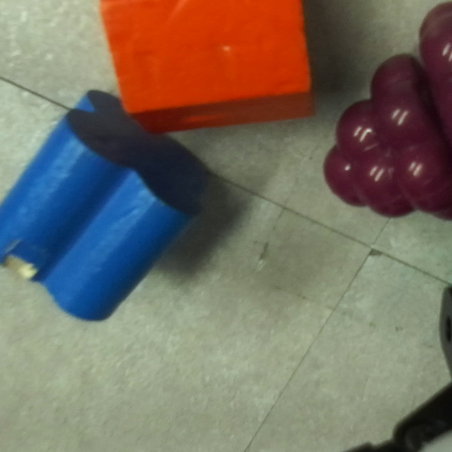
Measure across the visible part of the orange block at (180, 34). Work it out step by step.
Real span ≈ 3.9 cm
Edges: (109, 43), (302, 21)
Span in the image = √((302 - 109)² + (43 - 21)²) = 194 px
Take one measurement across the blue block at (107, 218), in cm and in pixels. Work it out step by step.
Real span ≈ 3.5 cm
Edges: (30, 162), (158, 256)
Span in the image = √((158 - 30)² + (256 - 162)²) = 159 px
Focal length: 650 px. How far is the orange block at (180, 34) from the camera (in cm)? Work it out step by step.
Distance = focal length · real span / span in the image = 650 · 3.9 / 194 = 13.1 cm
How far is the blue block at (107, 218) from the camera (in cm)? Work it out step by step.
Distance = focal length · real span / span in the image = 650 · 3.5 / 159 = 14.3 cm
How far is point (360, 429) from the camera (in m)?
0.23
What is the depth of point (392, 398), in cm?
22.4
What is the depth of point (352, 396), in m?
0.22
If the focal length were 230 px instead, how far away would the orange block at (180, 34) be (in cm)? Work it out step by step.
Distance = focal length · real span / span in the image = 230 · 3.9 / 194 = 4.6 cm
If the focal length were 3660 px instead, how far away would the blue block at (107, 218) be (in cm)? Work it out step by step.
Distance = focal length · real span / span in the image = 3660 · 3.5 / 159 = 80.6 cm
